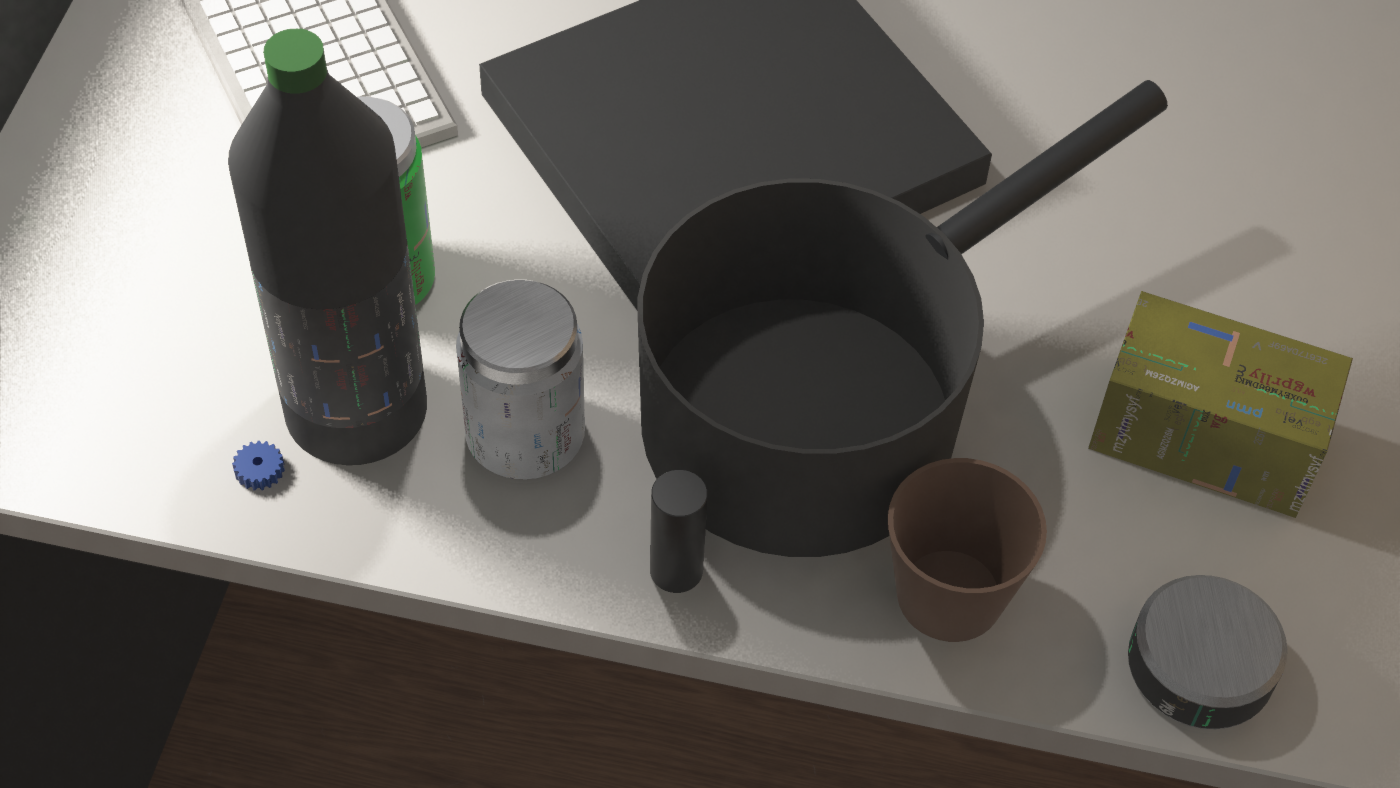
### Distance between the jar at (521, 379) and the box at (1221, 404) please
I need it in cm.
41

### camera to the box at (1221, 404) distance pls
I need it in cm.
127

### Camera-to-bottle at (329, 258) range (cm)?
115

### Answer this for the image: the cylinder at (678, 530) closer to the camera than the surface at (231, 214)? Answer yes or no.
Yes.

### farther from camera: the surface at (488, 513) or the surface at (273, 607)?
surface at (273, 607)

